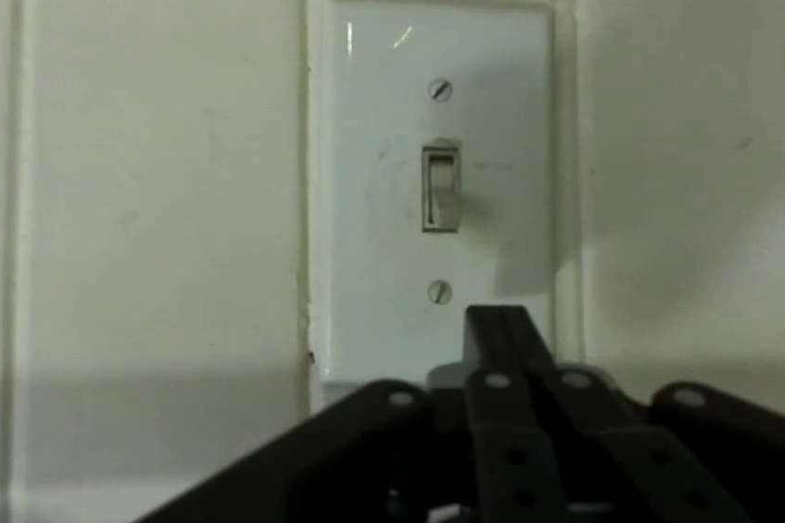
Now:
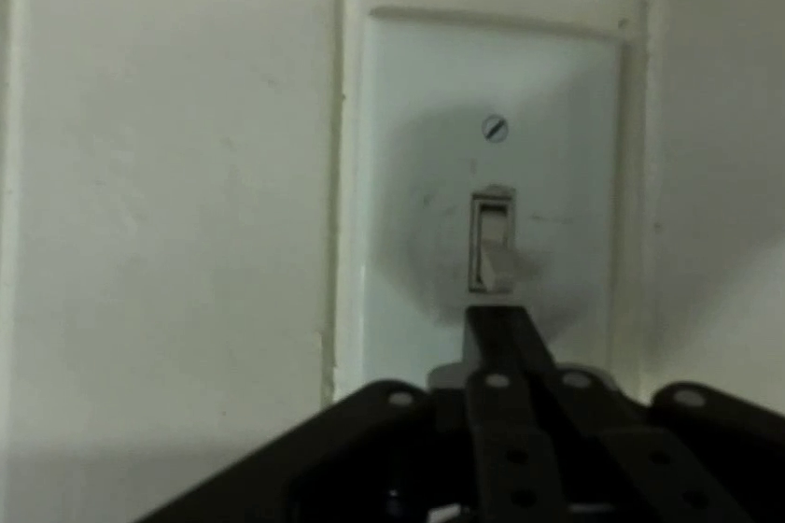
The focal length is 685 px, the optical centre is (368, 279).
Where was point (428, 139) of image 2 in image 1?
[383, 102]
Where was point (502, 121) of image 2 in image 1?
[446, 84]
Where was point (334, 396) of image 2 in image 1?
[308, 327]
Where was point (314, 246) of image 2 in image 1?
[286, 197]
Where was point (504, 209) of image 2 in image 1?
[451, 159]
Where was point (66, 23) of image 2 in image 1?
[70, 16]
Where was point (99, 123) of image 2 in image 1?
[99, 98]
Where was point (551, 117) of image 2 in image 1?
[491, 79]
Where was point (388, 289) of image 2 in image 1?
[352, 232]
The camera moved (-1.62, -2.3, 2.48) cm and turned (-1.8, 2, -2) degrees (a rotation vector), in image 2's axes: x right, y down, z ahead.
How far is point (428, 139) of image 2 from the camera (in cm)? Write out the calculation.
Same point in image 1: (383, 102)
Lens distortion: small
With the camera's turn undone = (383, 102) rotated by (1.8, -2, 2) degrees = (366, 79)
Parallax in x = 366 - 428 = -62 px
Pixels from centre = 366 - 368 = -2 px
Depth = (focal length · move right - pixels from centre · move ahead) / parallax = (685 · (-1.62) - (-2) · 2.48) / (-62) = (-1109.7 - (-4.96)) / (-62) = -1104.74 / (-62) = 17.8 cm
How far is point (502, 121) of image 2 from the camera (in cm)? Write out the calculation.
Same point in image 1: (446, 84)
Lens distortion: small
With the camera's turn undone = (446, 84) rotated by (1.8, -2, 2) degrees = (430, 64)
Parallax in x = 430 - 502 = -72 px
Pixels from centre = 430 - 368 = 62 px
Depth = (focal length · move right - pixels from centre · move ahead) / parallax = (685 · (-1.62) - 62 · 2.48) / (-72) = (-1109.7 - 153.76) / (-72) = -1263.46 / (-72) = 17.5 cm
